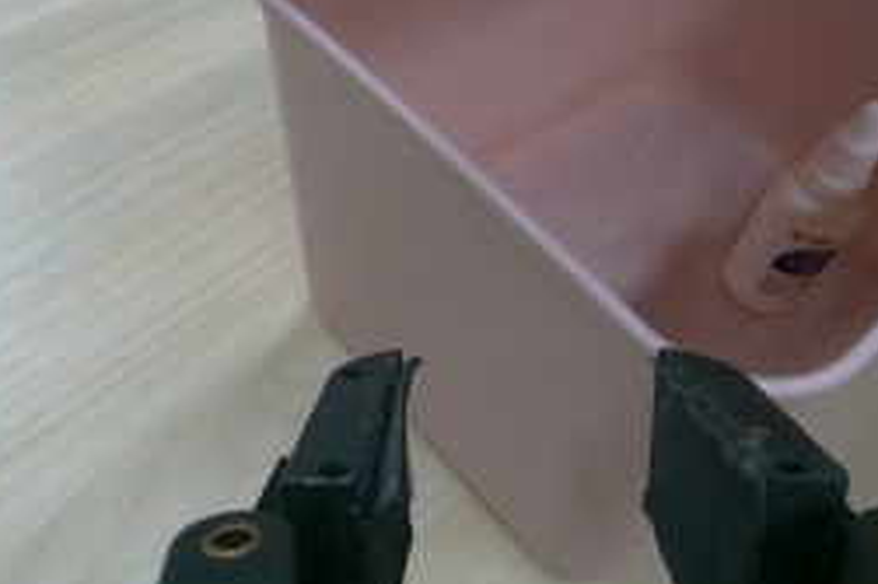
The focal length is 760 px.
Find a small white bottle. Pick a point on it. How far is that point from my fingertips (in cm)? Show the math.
Where the fingertips would meet: pixel (536, 407), depth ≈ 11.4 cm
Small white bottle: pixel (809, 211), depth ≈ 24.6 cm
Forward = object depth − fingertip depth = 24.6 − 11.4 = 13.2 cm
Right of the fingertips ≈ 10.0 cm
Down from the fingertips ≈ -5.5 cm
Total distance = √(forward² + right² + down²) = √(13.2² + 10.0² + (-5.5)²) = 17.4 cm
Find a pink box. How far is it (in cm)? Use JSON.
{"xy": [557, 92], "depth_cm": 32.2}
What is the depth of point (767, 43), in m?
0.301
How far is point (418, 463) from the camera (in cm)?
24.1
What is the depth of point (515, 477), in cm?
20.1
